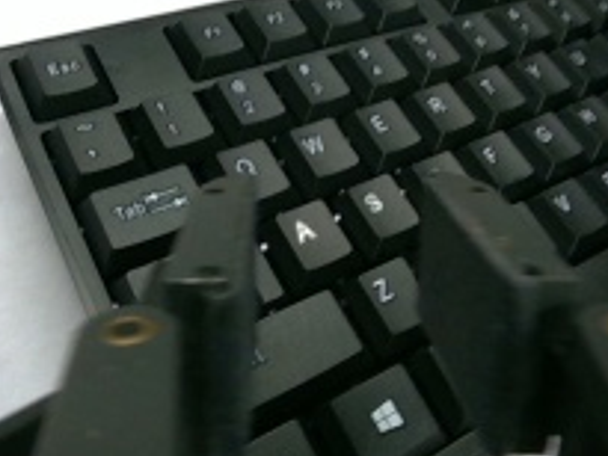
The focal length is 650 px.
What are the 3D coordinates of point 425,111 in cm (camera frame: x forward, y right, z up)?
(16.4, 3.1, 3.0)

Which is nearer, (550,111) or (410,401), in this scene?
(410,401)

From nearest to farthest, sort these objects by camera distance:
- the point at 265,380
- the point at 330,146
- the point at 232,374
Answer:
1. the point at 232,374
2. the point at 265,380
3. the point at 330,146

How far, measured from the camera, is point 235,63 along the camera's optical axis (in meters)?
0.159

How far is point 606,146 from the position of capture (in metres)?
0.176

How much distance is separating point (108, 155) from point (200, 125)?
22mm

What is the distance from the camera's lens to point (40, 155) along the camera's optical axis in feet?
0.446

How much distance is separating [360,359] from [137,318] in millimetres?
68

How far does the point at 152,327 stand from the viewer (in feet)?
0.227

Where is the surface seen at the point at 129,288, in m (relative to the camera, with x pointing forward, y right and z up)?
(0.123, -0.033, -0.011)

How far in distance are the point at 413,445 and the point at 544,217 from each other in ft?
0.230

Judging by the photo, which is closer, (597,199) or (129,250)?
(129,250)

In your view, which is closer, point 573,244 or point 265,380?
point 265,380

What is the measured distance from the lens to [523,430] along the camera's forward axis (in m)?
0.077

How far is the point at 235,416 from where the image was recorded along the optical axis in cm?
8.0

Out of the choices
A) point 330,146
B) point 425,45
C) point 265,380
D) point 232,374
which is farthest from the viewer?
point 425,45

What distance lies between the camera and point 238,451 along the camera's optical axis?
0.083m

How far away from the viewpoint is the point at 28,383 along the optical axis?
12.9 cm

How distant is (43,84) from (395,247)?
0.087 metres

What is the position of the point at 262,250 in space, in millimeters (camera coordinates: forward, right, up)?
(139, -9, -5)

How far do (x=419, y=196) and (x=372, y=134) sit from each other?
0.062ft

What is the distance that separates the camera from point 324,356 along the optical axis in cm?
12.6

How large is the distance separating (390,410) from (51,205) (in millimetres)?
79
